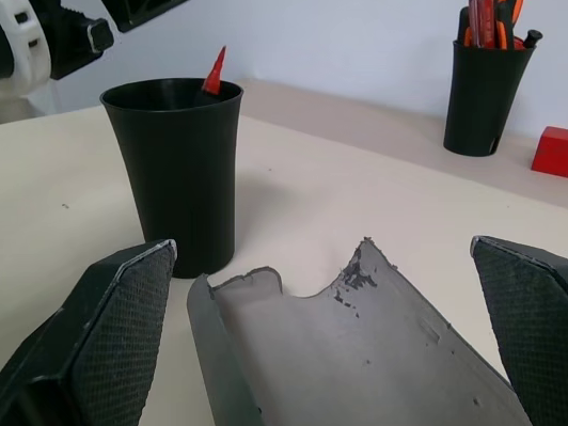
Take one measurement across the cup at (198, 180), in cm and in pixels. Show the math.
Actual span: about 13.0 cm
Edges: (166, 78), (226, 265)
Span in pixels = sqrt((226 - 166)^2 + (265 - 78)^2) = 196 px
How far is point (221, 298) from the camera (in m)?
0.233
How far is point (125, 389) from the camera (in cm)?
7.1
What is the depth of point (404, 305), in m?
0.218
